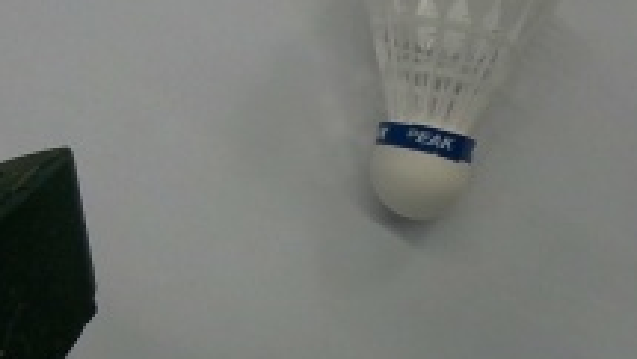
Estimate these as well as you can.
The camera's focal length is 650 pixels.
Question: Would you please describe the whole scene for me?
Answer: A white shuttlecock with a blue band marked PEAK rests on a plain, pale grey surface, with its rounded base pointing towards the bottom of the photo. A dark green, angular shape juts in from the left edge. The picture is a little blurry and softly lit.

Question: In terms of distance from the camera, does pixel (7, 298) exceed the shuttlecock at (442, 48)?
Answer: no

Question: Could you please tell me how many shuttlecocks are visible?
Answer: There is one shuttlecock visible.

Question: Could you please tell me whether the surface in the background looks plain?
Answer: Yes, the background surface looks plain.

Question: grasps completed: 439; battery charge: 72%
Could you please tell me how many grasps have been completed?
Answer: So far, 439 grasps have been completed.

